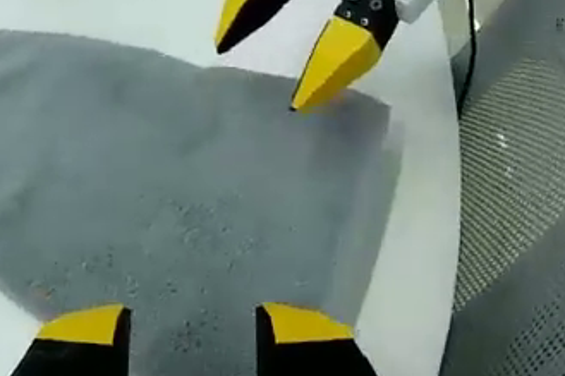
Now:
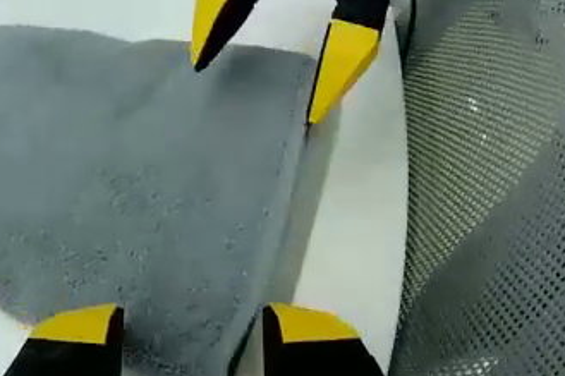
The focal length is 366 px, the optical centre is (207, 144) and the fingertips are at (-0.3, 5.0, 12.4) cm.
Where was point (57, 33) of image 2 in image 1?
[116, 48]
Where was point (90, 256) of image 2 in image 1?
[159, 289]
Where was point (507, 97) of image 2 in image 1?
[548, 141]
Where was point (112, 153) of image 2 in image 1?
[179, 180]
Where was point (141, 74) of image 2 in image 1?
[208, 102]
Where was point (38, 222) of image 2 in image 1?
[100, 249]
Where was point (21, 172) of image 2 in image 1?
[81, 191]
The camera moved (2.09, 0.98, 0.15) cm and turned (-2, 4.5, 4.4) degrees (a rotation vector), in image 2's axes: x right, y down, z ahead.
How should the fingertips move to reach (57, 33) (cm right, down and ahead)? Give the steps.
Match in image 1: (116, 48)
Lens distortion: too large to triangulate
Estimated depth: about 26.4 cm
Right of the camera: about -12.0 cm
Down from the camera: about -8.9 cm
Offset = (right, down, depth) - fingertips = (-12.0, -8.9, 26.4) - (-0.3, 5.0, 12.4) = (-11.7, -13.9, 14.0) cm
Between the fingers? no
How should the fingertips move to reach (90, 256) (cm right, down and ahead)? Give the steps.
Match in image 1: (159, 289)
Lens distortion: too large to triangulate
Estimated depth: about 14.9 cm
Right of the camera: about -5.1 cm
Down from the camera: about 4.9 cm
Offset = (right, down, depth) - fingertips = (-5.1, 4.9, 14.9) - (-0.3, 5.0, 12.4) = (-4.8, -0.1, 2.5) cm
Between the fingers? no
